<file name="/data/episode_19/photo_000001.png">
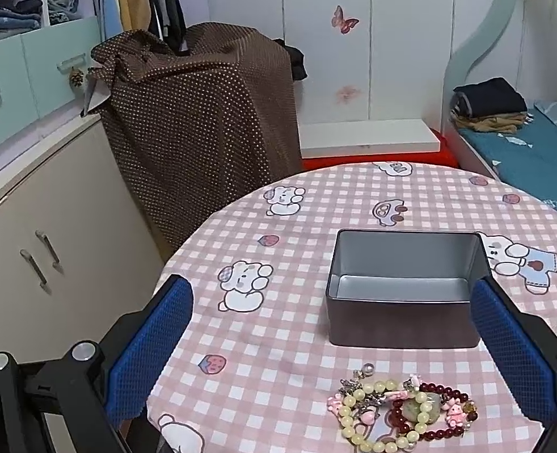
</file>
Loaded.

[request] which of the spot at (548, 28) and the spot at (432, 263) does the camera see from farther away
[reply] the spot at (548, 28)
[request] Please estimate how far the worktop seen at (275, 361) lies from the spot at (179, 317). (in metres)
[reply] 0.222 metres
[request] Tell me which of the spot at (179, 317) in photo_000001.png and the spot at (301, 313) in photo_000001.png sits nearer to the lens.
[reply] the spot at (179, 317) in photo_000001.png
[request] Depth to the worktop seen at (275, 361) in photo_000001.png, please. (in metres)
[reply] 0.307 metres
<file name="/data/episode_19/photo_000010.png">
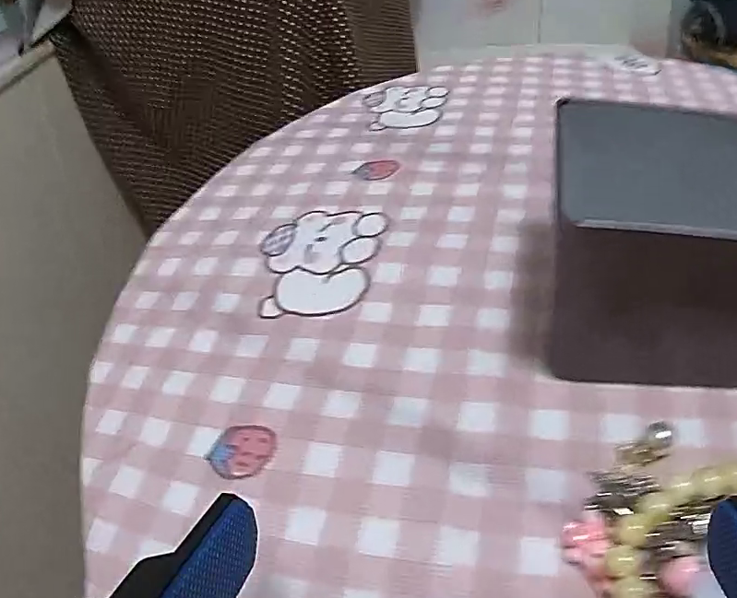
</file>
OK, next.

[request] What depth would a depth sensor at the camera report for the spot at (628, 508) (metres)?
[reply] 0.146 metres
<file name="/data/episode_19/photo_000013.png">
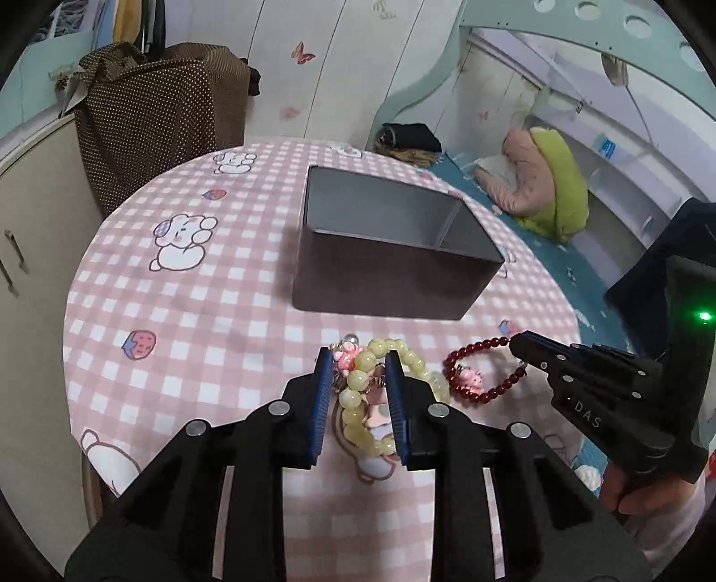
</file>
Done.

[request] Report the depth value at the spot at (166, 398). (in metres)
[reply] 0.118 metres
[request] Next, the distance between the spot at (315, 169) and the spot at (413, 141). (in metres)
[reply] 1.310 metres
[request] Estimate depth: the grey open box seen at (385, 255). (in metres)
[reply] 0.160 metres
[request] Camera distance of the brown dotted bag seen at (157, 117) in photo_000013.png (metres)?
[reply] 0.477 metres
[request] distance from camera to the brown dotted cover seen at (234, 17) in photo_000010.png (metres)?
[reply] 0.730 metres
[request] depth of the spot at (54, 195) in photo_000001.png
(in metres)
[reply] 0.729 metres
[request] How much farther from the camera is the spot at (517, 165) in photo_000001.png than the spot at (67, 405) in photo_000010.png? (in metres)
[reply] 0.232 metres
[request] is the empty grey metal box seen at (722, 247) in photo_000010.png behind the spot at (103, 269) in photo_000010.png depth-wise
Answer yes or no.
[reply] no
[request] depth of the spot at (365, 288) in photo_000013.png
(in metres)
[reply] 0.179 metres
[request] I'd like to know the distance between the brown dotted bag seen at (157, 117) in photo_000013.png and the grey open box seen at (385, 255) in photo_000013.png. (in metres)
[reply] 0.775 metres
